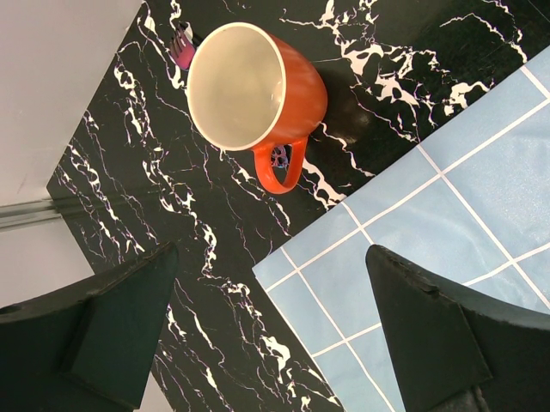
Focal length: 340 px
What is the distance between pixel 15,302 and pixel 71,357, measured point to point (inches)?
About 21.4 inches apart.

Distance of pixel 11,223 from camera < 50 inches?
Yes.

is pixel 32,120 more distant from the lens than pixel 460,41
Yes.

